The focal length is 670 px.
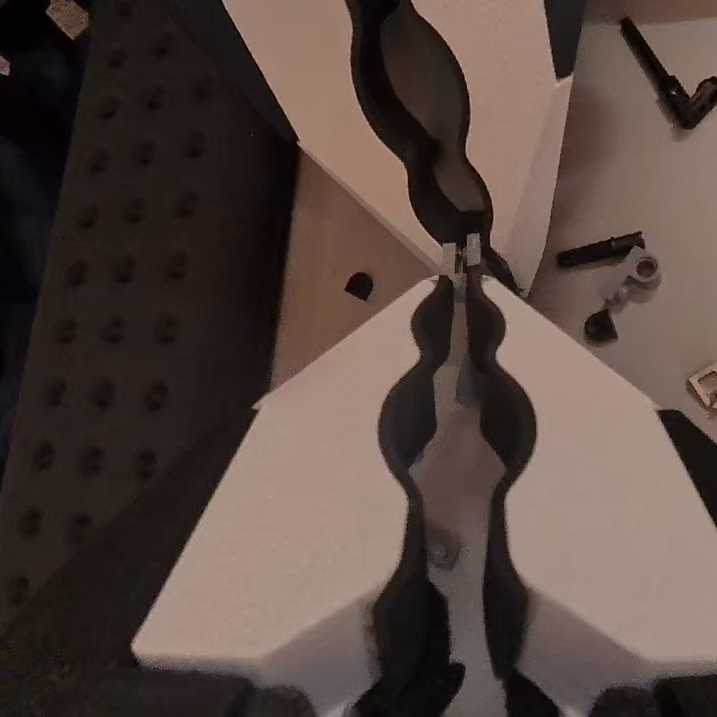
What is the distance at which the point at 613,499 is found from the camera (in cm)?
7.7

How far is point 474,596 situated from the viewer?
0.590 feet

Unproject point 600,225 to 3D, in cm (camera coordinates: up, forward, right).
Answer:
(3.8, 18.1, 7.0)

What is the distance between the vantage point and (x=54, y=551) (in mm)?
233

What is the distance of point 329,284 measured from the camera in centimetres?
22.5

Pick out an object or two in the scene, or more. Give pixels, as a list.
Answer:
- strip (461,257)

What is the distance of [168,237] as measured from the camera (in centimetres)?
23.7

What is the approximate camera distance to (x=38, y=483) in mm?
244

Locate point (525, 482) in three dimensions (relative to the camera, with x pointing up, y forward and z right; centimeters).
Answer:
(-1.5, 8.1, 2.1)

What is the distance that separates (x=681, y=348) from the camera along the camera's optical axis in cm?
16.3

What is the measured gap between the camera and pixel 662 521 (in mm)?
73
